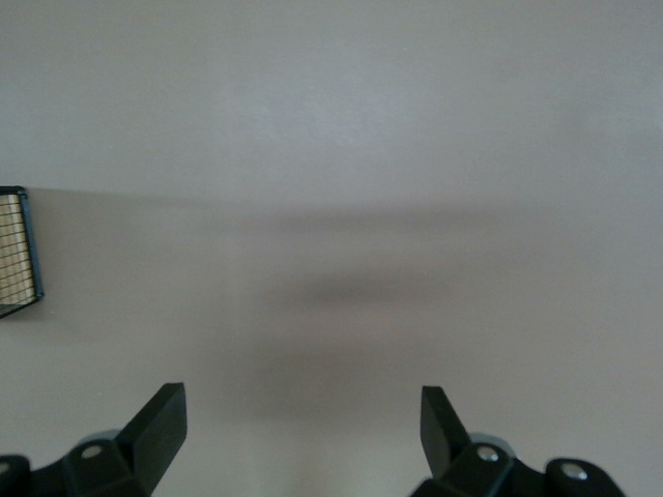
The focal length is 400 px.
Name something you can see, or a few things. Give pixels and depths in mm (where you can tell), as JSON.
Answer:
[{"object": "black wire basket", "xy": [23, 250]}, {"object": "brown table", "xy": [394, 155], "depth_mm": 504}]

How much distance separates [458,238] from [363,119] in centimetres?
19.6

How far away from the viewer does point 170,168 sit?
1.688ft

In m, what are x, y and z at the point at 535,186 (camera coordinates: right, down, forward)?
(0.256, -0.081, 0.508)

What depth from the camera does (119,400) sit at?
59.2cm

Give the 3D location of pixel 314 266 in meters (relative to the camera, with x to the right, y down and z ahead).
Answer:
(-0.026, 0.022, 0.538)

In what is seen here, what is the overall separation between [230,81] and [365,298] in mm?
327

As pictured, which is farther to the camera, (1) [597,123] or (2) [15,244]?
(2) [15,244]

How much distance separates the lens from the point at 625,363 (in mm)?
558

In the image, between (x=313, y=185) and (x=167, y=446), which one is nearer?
(x=167, y=446)

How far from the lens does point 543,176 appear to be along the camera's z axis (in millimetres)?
505

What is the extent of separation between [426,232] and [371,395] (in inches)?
9.76

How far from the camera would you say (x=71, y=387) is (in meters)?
0.589

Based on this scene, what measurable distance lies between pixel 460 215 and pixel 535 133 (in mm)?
135

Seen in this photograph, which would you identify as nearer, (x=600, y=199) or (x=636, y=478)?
(x=600, y=199)

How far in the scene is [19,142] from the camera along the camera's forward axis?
51.2 cm

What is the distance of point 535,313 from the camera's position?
545mm

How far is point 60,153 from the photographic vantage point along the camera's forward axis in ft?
1.688
